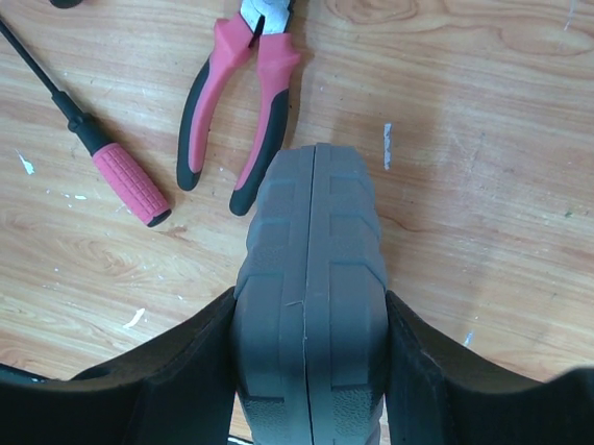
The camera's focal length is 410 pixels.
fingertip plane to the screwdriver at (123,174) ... 11 cm.
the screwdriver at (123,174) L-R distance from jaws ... 12 cm to the left.
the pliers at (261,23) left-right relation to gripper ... Left.
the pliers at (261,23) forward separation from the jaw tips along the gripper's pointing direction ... 13 cm.
